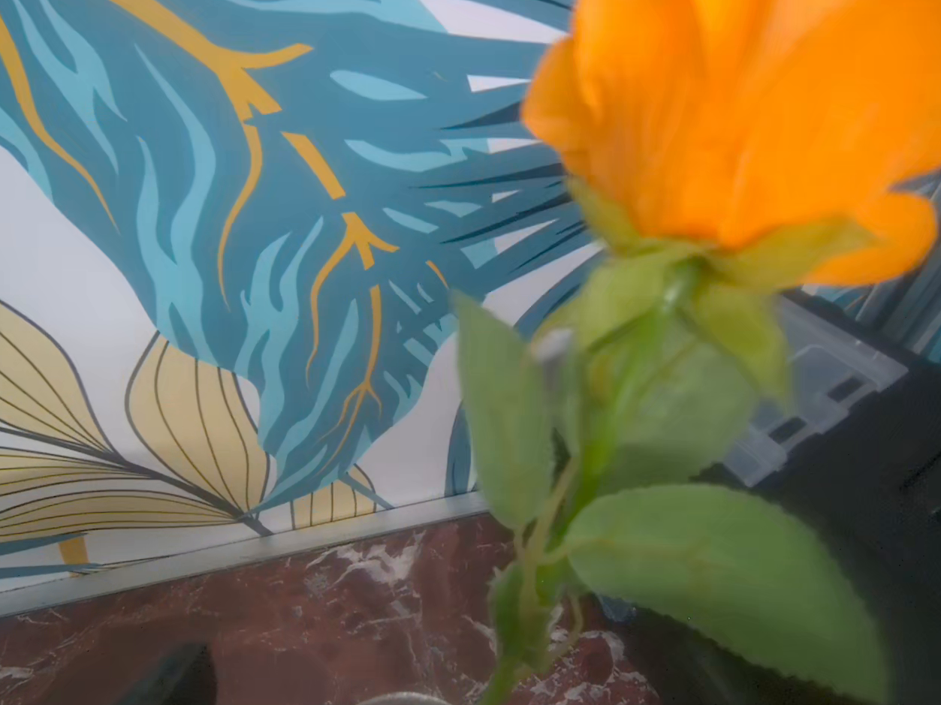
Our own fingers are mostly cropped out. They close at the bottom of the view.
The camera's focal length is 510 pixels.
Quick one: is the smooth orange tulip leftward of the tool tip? no
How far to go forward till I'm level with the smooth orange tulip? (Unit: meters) ~0.020 metres
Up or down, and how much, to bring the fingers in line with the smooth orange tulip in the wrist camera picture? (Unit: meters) up 0.091 metres
